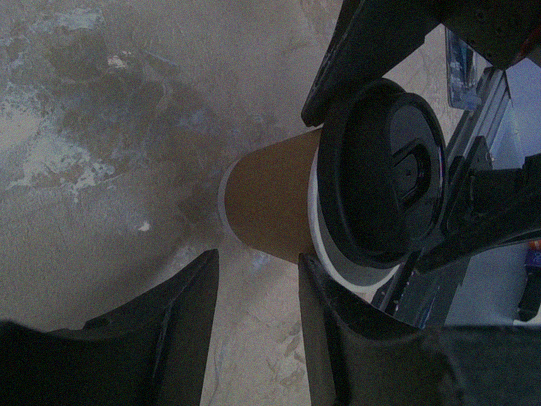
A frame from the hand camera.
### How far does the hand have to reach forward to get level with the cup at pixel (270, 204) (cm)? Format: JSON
{"result_cm": 2.6}

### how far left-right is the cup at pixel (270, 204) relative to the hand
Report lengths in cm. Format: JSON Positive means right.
{"right_cm": 0.6}

